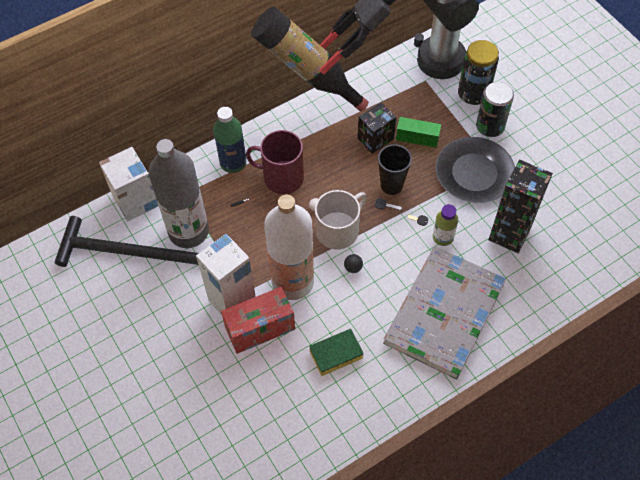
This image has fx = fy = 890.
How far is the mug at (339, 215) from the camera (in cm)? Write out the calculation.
Real span ≈ 11.9 cm
Edge pixels: (337, 248), (341, 191)
Span in pixels = √((341 − 337)² + (248 − 191)²) = 57 px
Depth = focal length × real span / span in pixels = 890 × 11.9 / 57 = 185.8 cm
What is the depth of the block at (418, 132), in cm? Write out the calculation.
Real span ≈ 9.2 cm
Edge pixels: (397, 128), (438, 136)
Span in pixels = √((438 − 397)² + (136 − 128)²) = 42 px
Depth = focal length × real span / span in pixels = 890 × 9.2 / 42 = 195.0 cm
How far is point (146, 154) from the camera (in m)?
2.463
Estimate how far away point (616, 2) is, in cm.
305.3
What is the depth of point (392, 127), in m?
1.955
